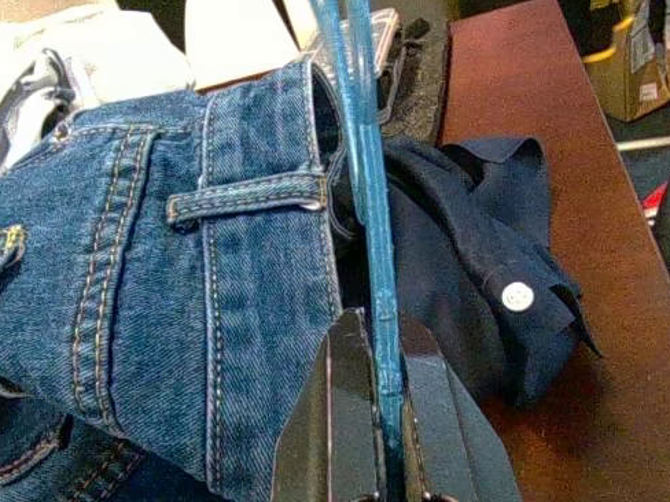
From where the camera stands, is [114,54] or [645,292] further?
[114,54]

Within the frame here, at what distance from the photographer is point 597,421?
0.23 metres

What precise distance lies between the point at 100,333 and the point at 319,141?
0.271 ft

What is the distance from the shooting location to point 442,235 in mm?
242

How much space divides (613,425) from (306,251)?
15.6 cm

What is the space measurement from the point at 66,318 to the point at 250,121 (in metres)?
0.08

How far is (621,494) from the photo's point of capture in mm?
203

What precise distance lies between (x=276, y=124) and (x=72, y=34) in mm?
284

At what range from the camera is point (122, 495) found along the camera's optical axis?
199 millimetres

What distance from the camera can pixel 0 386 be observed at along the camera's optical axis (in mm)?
151

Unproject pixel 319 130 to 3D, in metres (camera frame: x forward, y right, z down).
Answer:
(0.171, -0.005, -0.037)

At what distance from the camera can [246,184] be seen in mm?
159

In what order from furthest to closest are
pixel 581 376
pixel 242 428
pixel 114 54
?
pixel 114 54 > pixel 581 376 > pixel 242 428

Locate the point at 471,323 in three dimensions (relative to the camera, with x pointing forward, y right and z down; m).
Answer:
(0.219, 0.053, 0.028)

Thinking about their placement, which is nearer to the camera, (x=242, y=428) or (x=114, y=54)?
(x=242, y=428)

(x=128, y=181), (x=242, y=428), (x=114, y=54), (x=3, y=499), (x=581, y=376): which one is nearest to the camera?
(x=242, y=428)

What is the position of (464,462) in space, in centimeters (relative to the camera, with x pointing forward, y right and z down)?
(6.9, 1.6, 2.6)

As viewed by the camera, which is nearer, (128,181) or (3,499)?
(128,181)

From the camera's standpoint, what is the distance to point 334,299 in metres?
0.15

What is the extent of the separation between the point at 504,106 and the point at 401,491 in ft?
1.44

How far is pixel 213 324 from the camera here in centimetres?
14.3

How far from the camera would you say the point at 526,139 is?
333 millimetres

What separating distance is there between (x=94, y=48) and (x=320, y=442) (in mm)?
385
